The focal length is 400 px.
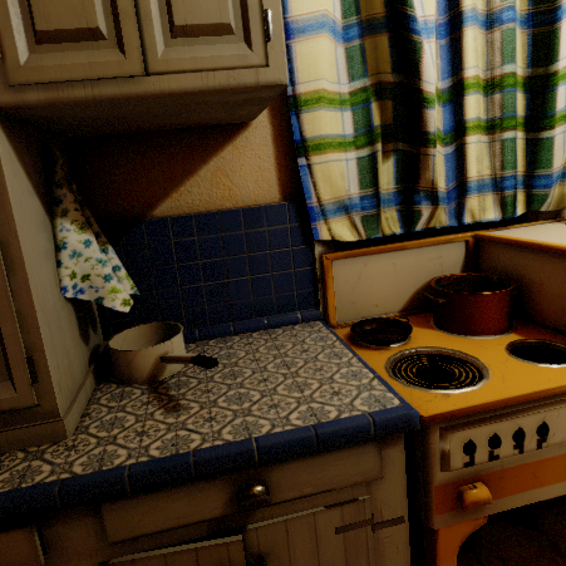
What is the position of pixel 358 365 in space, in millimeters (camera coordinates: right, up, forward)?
(204, -226, 1142)

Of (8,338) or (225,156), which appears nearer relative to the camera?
(8,338)

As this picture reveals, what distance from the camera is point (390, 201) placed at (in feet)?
4.85

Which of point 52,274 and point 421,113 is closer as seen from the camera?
point 52,274

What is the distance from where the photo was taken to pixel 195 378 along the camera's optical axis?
1156mm

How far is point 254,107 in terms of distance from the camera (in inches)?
42.3

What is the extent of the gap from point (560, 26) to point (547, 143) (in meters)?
0.39

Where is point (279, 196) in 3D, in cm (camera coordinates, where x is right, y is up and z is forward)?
(-2, 31, 143)

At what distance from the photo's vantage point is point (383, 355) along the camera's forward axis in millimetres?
1275

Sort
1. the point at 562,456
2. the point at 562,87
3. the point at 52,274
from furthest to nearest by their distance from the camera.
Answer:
the point at 562,87, the point at 562,456, the point at 52,274

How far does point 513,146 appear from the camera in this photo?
151cm

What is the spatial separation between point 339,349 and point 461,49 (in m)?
1.11

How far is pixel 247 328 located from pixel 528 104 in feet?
4.38

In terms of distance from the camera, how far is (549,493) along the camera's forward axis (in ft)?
3.74

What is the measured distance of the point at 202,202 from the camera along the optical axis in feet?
4.48

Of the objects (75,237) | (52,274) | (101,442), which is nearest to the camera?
(101,442)

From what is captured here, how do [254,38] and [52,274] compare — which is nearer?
[254,38]

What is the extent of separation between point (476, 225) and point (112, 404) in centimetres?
150

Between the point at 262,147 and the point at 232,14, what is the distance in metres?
0.56

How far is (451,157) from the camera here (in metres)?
1.50

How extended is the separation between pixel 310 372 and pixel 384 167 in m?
0.80

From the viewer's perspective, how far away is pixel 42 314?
2.87ft

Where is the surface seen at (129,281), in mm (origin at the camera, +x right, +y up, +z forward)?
(-462, 6, 1179)
